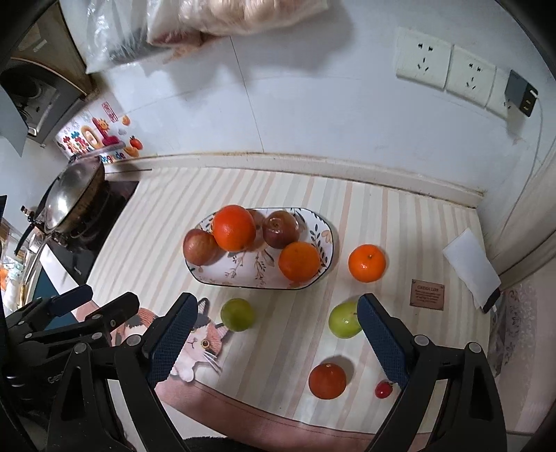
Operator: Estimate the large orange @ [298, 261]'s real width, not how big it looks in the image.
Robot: About 2.4 inches.
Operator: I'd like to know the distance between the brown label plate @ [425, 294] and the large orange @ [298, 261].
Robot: About 9.4 inches.
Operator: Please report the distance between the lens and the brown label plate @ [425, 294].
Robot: About 11.8 inches.
